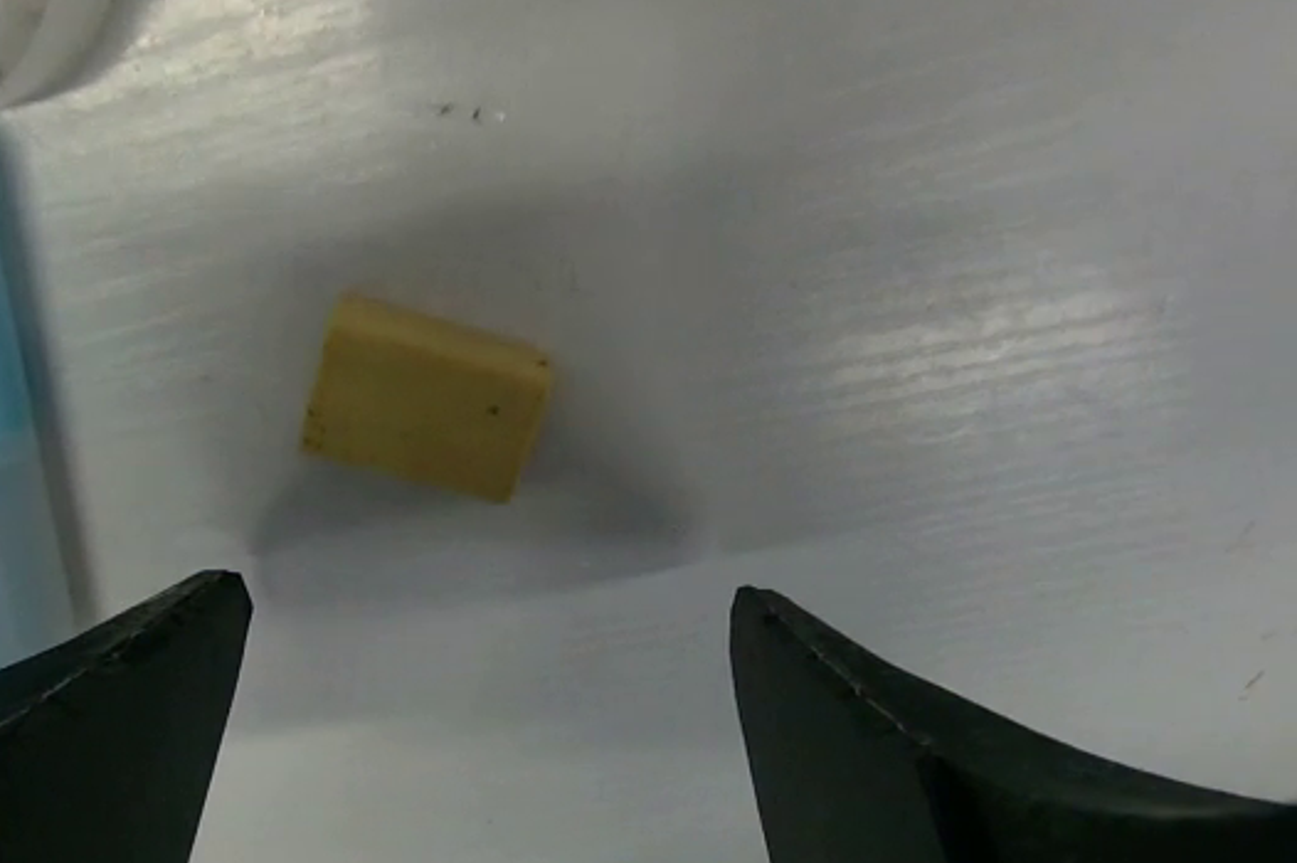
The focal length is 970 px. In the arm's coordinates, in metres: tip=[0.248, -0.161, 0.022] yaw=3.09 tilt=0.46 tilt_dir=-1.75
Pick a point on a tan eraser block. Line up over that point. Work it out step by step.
Tan eraser block: pixel (430, 400)
Spot straight below the gripper: (479, 561)
Error right in the picture ~ -0.007 m
Error up in the picture ~ 0.033 m
Picture right, in the arm's axes = (cos(yaw), sin(yaw)) = (cos(3.09), sin(3.09)) = (-0.999, 0.052)
Picture up, in the arm's axes = (-sin(yaw), cos(yaw)) = (-0.052, -0.999)
Move = error right * picture right + error up * picture up = -0.007 * (-0.999, 0.052) + 0.033 * (-0.052, -0.999) = (0.005, -0.033) m
Target = tip + move = (0.248, -0.161) + (0.005, -0.033) = (0.253, -0.194) m
Length of the move = sqrt(0.005**2 + (-0.033)**2) = 0.033 m
Lined up already (within 0.02 m)? 0.033 >= 0.02, so no
